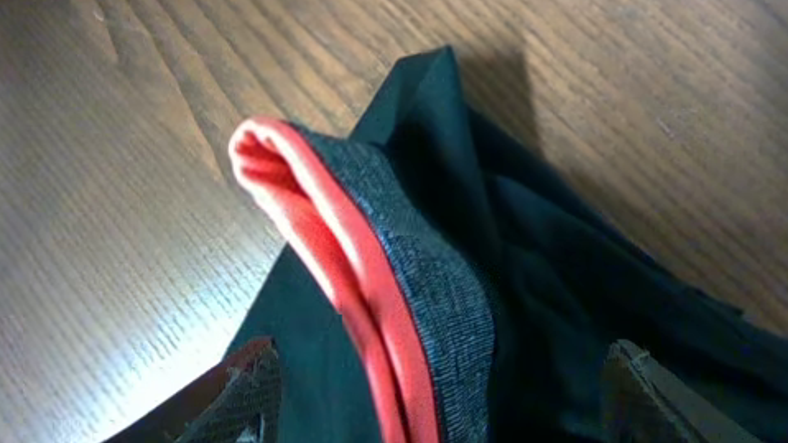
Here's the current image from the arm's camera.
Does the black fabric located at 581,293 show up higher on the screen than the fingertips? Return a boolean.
true
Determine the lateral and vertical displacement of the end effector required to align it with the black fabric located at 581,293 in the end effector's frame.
1.8 in to the right, 1.4 in down
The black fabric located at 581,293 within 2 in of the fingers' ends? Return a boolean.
false
